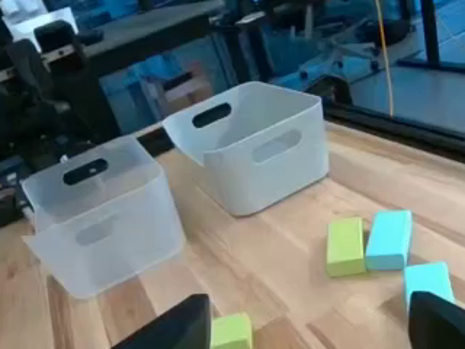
Suppose wrapping paper unrolled sideways across the frame reached the long green block at pixel (346, 229) first and the small green cube at pixel (230, 332) second. Which edge, left or right, did it start at?
right
If this image were a map with north pointing up, which of the small green cube at pixel (230, 332) or the long green block at pixel (346, 229) would lie further north?
the long green block
Which is horizontally closer to the right edge of the image, the long green block at pixel (346, 229) or the small green cube at pixel (230, 332)?
the long green block
